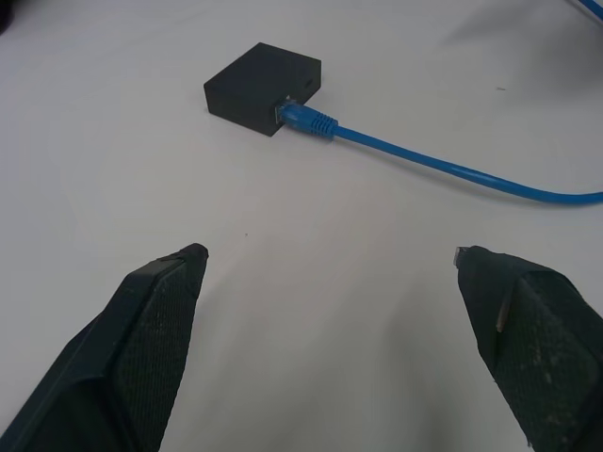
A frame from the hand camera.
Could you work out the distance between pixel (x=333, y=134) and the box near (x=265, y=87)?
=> 4.7 cm
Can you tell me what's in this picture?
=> A small black box with a blue network cable plugged into it sits on a pale surface, with two dark gripper fingers in the foreground.
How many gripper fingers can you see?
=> Two.
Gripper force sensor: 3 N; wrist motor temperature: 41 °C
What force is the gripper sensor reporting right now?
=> 3 N.
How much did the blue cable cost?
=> I can't tell the cable's price from a photo.
